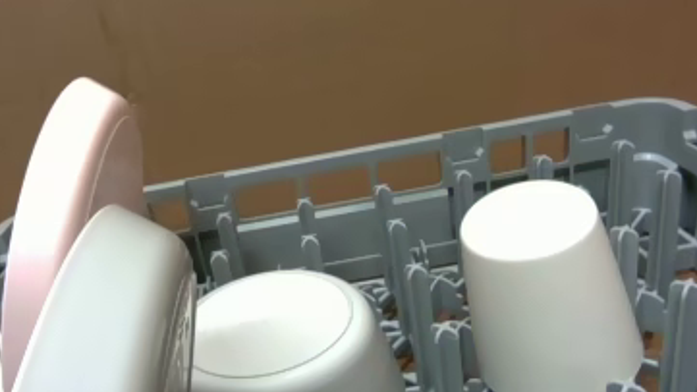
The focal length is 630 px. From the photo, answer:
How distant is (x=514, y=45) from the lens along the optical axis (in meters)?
0.596

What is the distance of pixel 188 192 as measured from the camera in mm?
450

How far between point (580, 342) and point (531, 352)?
0.78 inches

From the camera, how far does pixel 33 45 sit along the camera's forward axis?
0.549 m

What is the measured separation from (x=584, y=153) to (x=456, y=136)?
0.314 ft

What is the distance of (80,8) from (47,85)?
0.258 ft

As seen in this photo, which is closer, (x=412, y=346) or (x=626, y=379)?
(x=626, y=379)

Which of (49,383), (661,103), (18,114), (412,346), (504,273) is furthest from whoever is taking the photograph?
(18,114)

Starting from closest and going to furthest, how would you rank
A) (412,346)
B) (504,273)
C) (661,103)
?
1. (504,273)
2. (412,346)
3. (661,103)

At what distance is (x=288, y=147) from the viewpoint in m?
0.609

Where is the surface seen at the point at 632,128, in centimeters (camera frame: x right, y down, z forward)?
(20.2, -4.8, 46.9)

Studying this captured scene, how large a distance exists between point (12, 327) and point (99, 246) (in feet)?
0.417

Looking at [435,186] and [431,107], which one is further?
[431,107]

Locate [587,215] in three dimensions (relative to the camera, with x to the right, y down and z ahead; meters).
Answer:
(0.098, 0.008, 0.266)

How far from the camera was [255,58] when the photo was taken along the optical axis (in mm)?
575

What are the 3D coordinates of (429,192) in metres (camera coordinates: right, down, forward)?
(0.058, -0.002, 0.468)

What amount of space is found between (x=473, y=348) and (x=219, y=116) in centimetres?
36.0

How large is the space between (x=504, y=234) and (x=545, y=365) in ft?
0.197

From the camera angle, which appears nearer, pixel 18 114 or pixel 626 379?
pixel 626 379

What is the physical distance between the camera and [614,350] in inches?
10.90

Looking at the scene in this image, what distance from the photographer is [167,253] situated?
136 mm

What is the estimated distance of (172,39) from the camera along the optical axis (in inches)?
22.09

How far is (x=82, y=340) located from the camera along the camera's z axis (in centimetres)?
10.1
